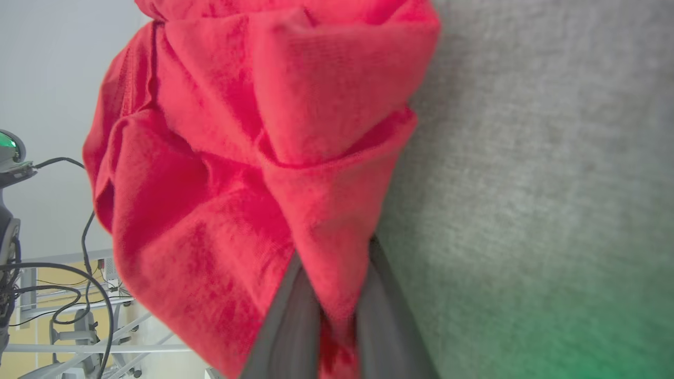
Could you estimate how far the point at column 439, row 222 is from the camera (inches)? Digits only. 2.9
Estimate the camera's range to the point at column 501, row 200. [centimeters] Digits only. 6.2
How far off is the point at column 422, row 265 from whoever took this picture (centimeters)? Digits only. 7.8
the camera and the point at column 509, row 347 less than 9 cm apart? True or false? true
